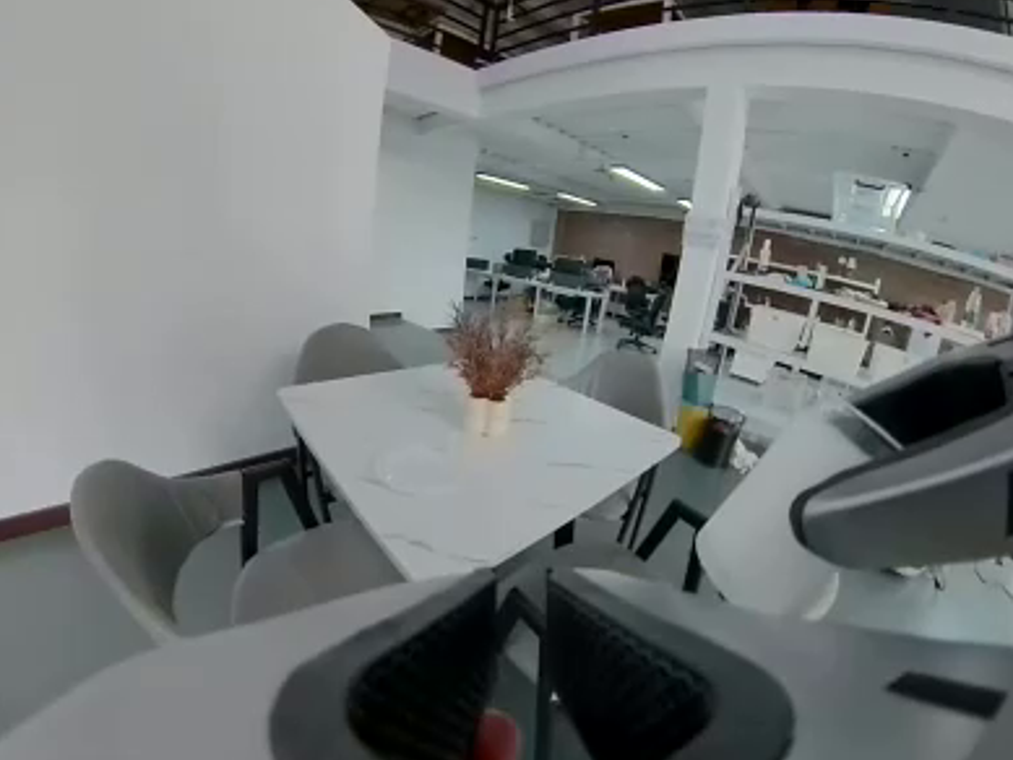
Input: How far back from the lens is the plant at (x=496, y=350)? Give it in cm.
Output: 71.9 cm
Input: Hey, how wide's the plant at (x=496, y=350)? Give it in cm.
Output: 17.4 cm
